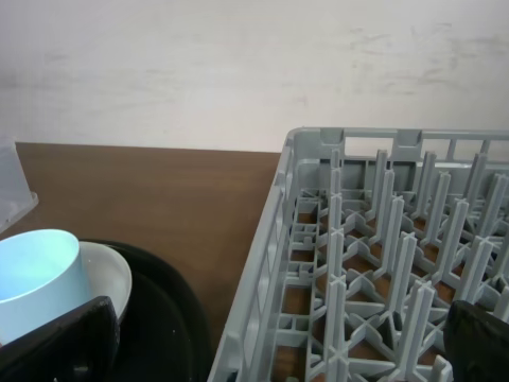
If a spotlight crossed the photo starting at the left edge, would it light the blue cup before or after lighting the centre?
Before

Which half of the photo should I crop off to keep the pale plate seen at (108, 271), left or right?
Right

